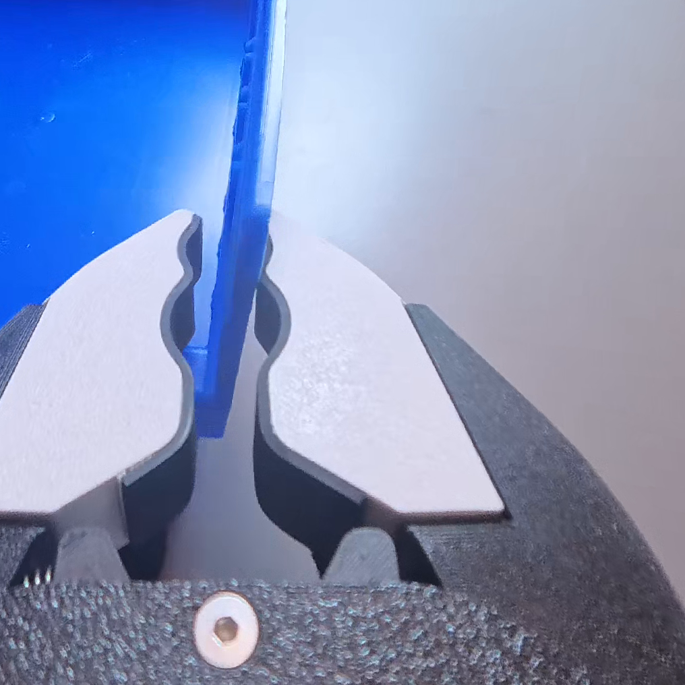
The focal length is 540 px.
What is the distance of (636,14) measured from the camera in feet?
1.103

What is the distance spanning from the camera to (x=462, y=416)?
8.3cm

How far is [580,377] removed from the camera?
0.214 meters

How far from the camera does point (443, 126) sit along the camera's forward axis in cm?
26.5

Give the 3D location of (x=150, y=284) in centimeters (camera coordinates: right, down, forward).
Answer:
(-3.6, -1.1, 9.5)

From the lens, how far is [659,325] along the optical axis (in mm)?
231

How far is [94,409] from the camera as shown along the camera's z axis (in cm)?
7.3

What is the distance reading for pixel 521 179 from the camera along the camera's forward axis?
25.6 centimetres

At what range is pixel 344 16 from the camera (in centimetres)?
29.8

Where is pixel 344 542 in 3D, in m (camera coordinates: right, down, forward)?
(-0.001, 0.021, 0.065)

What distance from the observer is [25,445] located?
0.067 meters

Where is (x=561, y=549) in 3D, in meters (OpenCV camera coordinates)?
(0.022, 0.021, 0.071)
